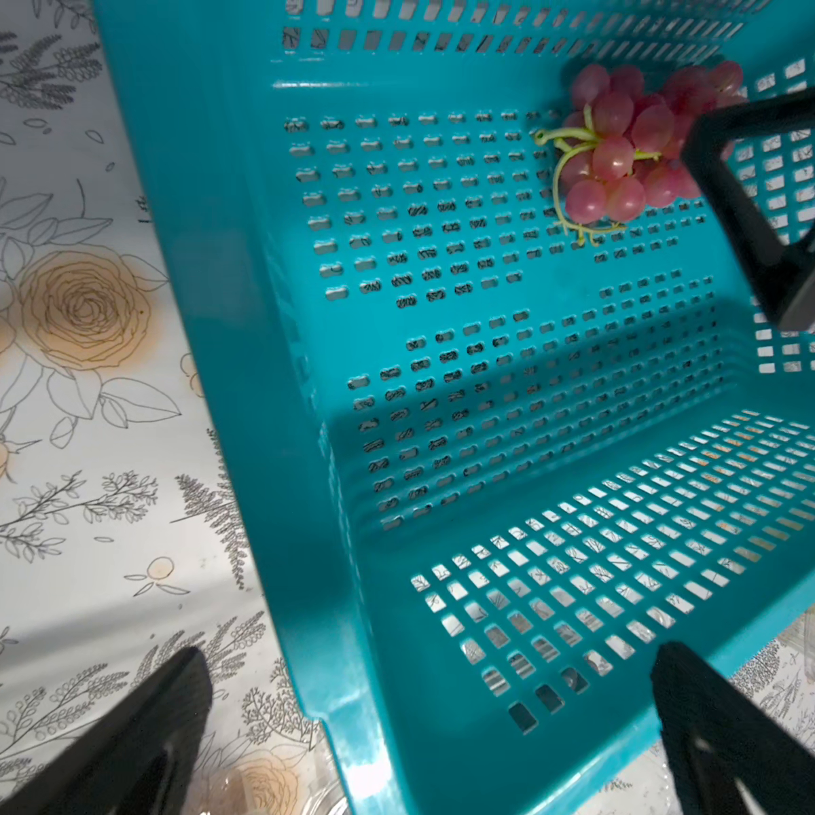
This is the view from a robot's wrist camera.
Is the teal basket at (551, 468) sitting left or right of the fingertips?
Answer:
right
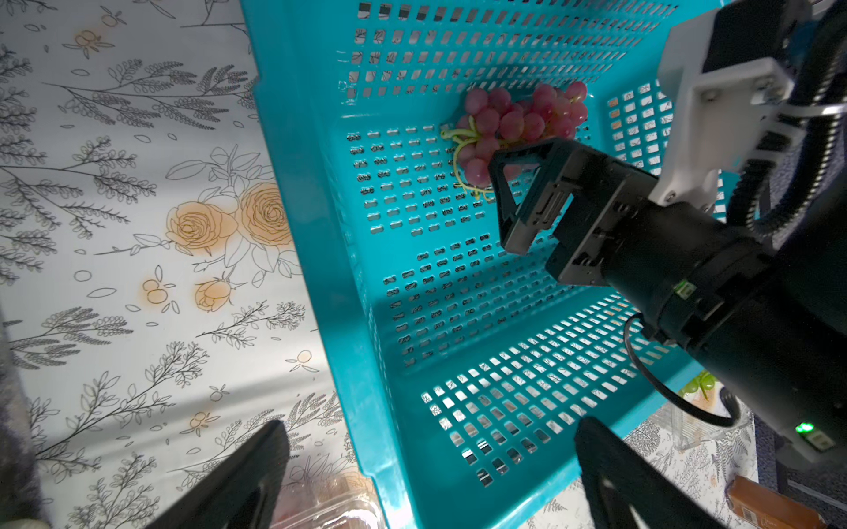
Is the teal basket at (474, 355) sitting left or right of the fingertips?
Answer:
right
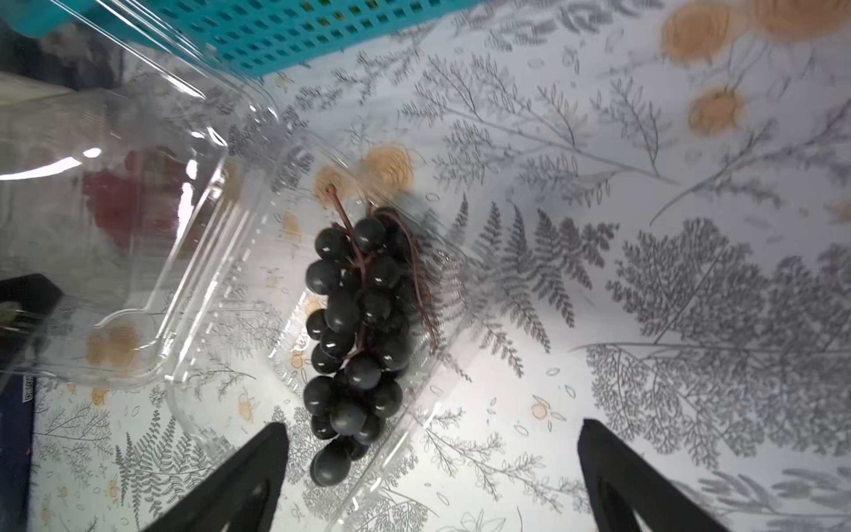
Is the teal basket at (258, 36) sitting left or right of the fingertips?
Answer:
left
